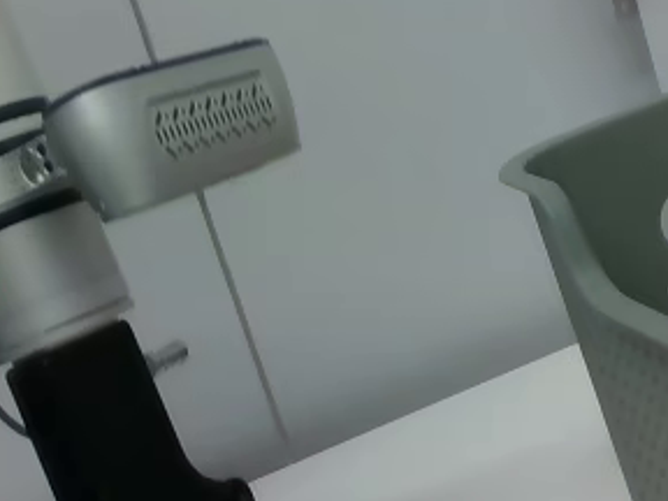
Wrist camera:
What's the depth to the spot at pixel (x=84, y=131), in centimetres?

47.5

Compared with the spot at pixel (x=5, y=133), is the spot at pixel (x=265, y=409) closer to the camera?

no

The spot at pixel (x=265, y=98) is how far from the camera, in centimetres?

50.4

